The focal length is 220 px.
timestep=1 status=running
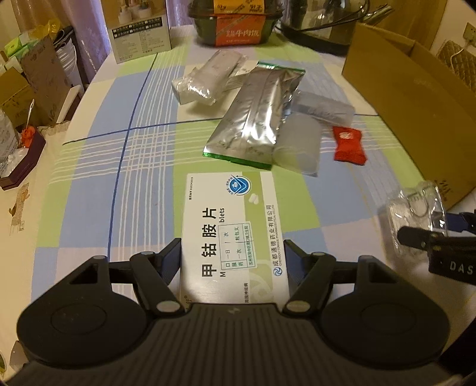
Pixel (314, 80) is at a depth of 35.3 centimetres.
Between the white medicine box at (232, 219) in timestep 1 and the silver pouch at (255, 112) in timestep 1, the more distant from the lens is the silver pouch.
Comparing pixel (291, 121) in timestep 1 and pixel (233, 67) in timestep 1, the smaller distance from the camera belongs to pixel (291, 121) in timestep 1.
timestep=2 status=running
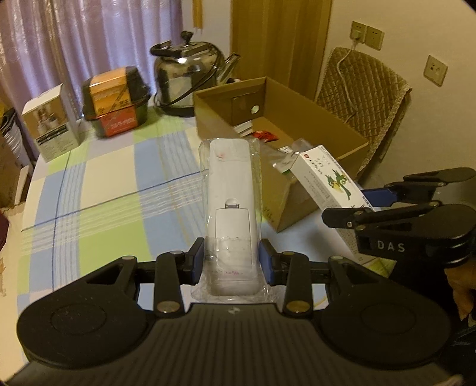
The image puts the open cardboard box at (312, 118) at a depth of 45.7 centimetres.
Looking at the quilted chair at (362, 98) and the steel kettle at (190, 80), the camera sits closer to the steel kettle.
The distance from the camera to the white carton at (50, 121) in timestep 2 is 43.0 centimetres.
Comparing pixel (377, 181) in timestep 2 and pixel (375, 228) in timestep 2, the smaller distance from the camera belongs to pixel (375, 228) in timestep 2.
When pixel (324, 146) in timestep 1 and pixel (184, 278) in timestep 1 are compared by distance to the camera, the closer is pixel (184, 278) in timestep 1.
